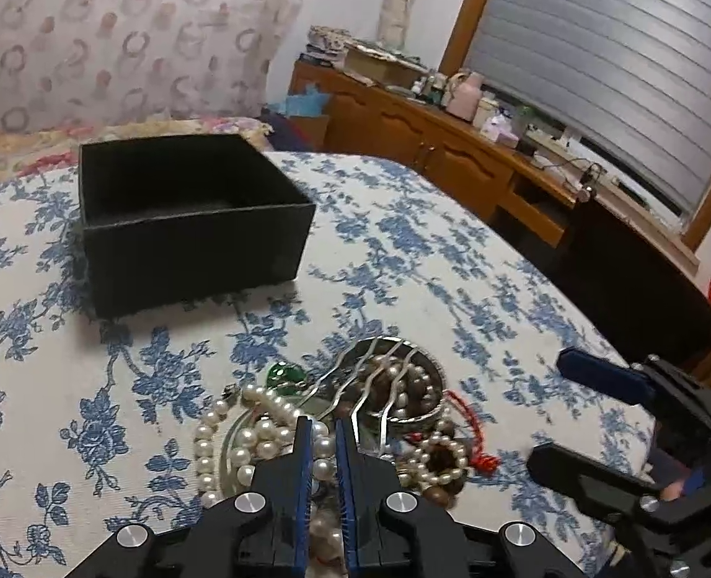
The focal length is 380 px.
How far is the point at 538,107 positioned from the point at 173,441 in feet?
6.410

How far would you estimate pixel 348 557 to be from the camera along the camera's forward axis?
0.202ft

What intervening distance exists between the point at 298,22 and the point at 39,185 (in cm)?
221.3

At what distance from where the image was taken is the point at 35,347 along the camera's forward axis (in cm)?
14.2

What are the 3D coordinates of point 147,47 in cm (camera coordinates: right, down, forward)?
(-100.6, -127.9, 144.8)

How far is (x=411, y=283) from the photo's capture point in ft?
0.959

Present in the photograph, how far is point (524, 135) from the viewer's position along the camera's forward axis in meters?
1.540

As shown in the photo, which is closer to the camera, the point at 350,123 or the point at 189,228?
the point at 189,228

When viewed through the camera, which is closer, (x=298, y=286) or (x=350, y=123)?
(x=298, y=286)

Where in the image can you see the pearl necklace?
(258, 444)

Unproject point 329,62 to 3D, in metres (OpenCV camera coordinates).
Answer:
(-0.121, -1.306, 1.908)

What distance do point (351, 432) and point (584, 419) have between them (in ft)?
0.744

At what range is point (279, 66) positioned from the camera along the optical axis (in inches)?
78.78

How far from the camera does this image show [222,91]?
1.864m

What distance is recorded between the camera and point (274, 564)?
5.9cm

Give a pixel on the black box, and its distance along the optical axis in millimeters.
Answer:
[196,221], 172 millimeters

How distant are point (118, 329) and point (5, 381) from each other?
70mm

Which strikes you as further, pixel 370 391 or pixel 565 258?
pixel 565 258

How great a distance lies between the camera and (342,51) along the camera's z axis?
5.966 ft
